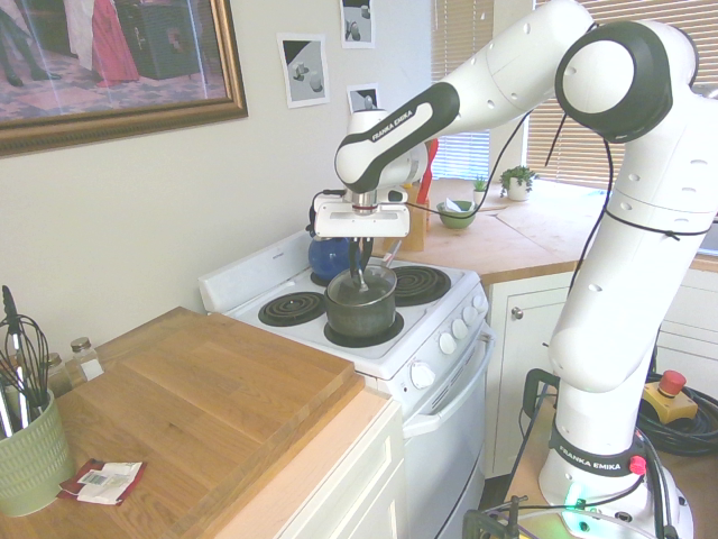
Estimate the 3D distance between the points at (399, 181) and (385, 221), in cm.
15.2
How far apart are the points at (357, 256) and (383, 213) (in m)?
0.11
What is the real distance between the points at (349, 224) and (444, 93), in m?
0.37
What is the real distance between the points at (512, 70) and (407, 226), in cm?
41.7
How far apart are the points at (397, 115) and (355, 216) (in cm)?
28.8
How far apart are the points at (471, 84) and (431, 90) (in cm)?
5.6
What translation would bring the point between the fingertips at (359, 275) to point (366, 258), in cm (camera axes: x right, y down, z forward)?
1.5, -3.7, -2.7
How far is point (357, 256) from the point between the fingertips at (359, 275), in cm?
5.3
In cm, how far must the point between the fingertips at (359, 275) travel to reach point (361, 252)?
5.6
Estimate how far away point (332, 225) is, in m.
0.93
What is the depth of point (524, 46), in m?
0.56
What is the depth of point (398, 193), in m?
0.91
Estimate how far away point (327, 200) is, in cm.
92.0
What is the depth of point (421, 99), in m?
0.65
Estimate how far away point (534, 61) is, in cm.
56.0
